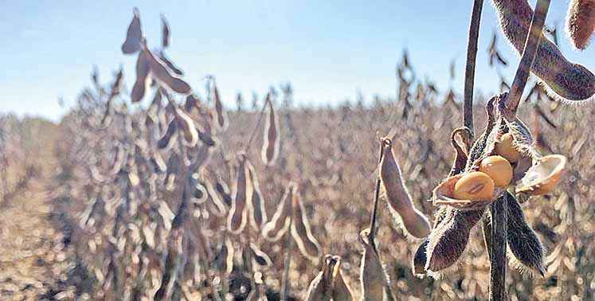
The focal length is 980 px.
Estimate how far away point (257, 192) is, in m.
0.584
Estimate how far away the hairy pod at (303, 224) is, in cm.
56.0
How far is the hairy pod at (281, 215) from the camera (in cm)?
56.1
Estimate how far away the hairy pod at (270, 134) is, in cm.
62.9
